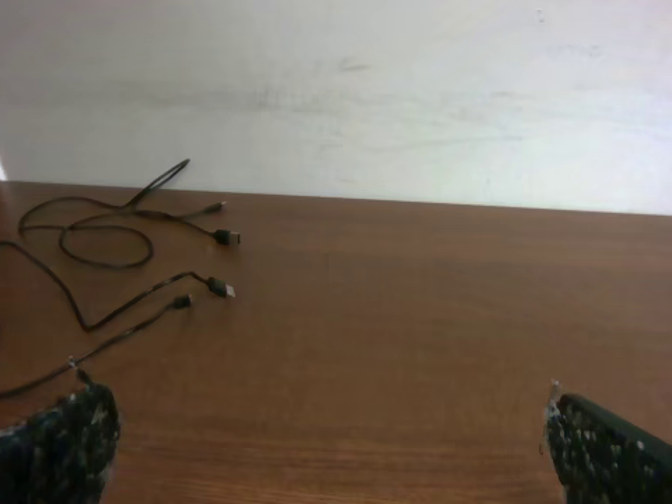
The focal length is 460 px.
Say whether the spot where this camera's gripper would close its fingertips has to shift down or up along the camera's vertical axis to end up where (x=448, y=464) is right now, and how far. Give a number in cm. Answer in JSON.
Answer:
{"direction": "down", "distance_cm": 9.5}

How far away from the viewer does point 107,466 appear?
9.1cm

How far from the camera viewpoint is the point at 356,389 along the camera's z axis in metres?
0.327

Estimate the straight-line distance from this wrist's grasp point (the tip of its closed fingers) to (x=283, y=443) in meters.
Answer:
0.214

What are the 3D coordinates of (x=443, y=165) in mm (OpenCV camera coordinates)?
(140, -113, 593)

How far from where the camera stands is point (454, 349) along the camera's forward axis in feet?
1.196

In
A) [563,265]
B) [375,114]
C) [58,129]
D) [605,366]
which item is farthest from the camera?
[58,129]

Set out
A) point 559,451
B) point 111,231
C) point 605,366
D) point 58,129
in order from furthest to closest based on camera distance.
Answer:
1. point 58,129
2. point 111,231
3. point 605,366
4. point 559,451

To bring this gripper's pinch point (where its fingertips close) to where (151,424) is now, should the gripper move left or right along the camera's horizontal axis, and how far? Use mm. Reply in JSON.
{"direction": "left", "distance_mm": 122}

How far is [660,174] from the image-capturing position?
56.8cm

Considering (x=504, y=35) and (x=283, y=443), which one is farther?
(x=504, y=35)

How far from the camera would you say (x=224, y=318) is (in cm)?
39.7

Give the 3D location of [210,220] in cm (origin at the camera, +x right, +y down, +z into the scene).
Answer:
(-15.4, -3.9, 56.3)

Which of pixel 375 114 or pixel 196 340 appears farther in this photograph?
pixel 375 114

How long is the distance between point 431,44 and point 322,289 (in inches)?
12.37

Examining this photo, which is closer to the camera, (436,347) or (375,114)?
(436,347)

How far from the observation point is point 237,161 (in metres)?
0.620

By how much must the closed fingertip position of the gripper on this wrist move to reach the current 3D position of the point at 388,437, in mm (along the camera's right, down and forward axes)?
(33, 86, 196)

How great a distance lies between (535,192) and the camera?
597 mm

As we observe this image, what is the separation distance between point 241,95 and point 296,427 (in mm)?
429

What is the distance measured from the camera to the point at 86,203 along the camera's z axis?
1.982 ft

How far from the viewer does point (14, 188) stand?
25.56 inches

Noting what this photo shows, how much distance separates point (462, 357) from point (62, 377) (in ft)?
0.991

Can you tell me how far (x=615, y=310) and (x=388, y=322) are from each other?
8.39 inches

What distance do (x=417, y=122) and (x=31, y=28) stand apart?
492 mm

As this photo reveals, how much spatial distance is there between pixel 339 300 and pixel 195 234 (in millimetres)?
211

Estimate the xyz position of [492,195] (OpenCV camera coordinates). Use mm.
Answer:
(210, -76, 606)
